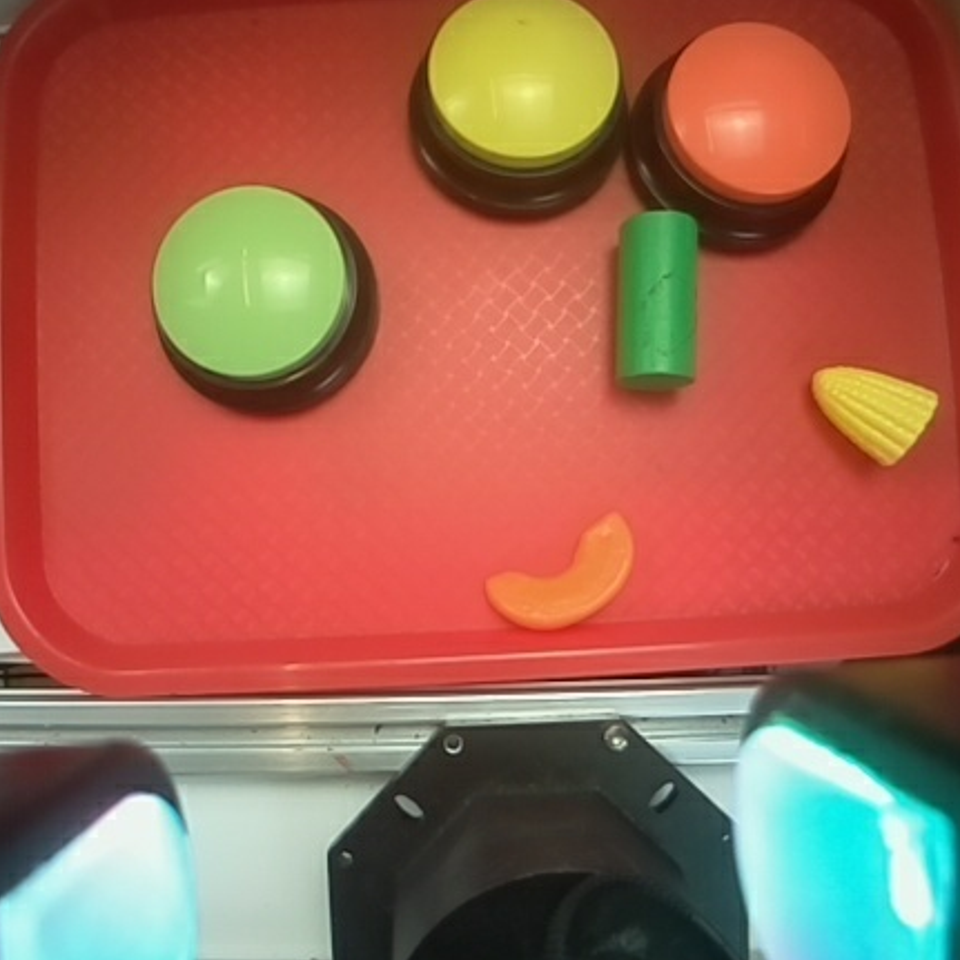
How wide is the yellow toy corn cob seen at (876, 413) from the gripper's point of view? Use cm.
2.8

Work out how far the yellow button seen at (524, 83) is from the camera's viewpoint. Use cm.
26.3

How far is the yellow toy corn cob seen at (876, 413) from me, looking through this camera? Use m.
0.272

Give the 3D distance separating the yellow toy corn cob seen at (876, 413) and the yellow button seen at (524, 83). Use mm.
179

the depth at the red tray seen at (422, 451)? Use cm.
29.1

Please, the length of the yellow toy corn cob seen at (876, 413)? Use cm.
4.5

